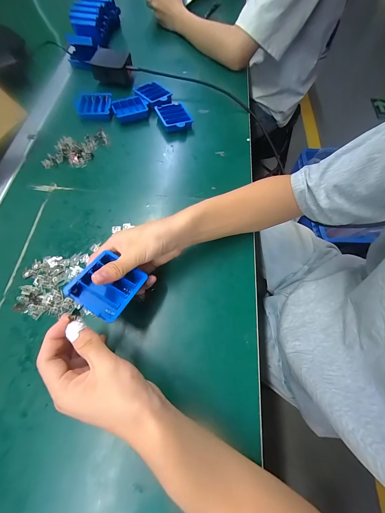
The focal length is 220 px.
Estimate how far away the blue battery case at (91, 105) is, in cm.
49.0
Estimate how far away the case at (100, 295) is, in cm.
25.8
